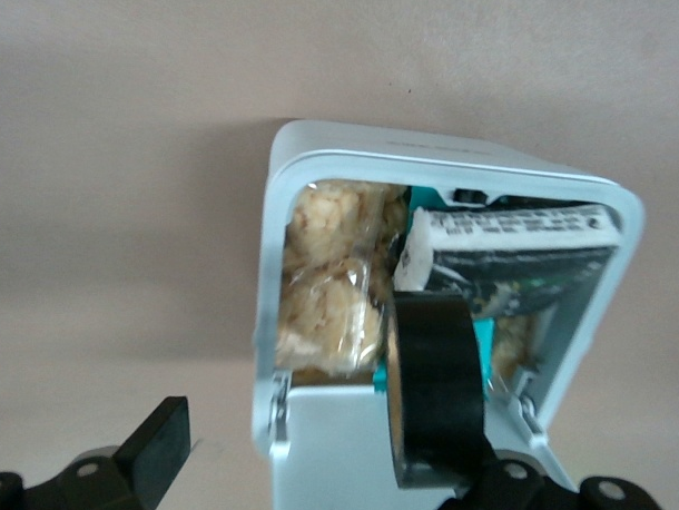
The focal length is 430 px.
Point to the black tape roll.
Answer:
(434, 385)

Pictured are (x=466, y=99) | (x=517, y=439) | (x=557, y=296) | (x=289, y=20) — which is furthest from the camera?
(x=466, y=99)

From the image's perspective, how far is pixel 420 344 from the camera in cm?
11.6

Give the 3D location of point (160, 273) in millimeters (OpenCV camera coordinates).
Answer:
(-115, 12, 279)

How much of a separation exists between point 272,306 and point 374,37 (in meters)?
0.165

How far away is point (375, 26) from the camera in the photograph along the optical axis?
236 millimetres

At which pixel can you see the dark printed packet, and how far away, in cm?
[529,260], 15.1 cm

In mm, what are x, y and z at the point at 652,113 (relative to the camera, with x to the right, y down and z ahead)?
(206, -93, 281)

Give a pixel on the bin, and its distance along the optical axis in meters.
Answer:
(275, 213), 0.148 meters

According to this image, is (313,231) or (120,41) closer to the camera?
(313,231)

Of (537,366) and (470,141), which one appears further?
(470,141)

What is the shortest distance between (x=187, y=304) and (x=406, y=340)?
0.213 metres

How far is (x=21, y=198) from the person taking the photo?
24.8 centimetres

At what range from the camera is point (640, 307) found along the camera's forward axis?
35.2 centimetres

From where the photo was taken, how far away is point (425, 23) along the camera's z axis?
0.786 feet

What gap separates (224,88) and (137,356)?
0.633ft

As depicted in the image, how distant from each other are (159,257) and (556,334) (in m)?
0.231

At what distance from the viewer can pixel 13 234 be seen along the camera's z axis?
0.839 ft

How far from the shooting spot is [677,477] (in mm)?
466

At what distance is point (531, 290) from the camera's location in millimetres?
163
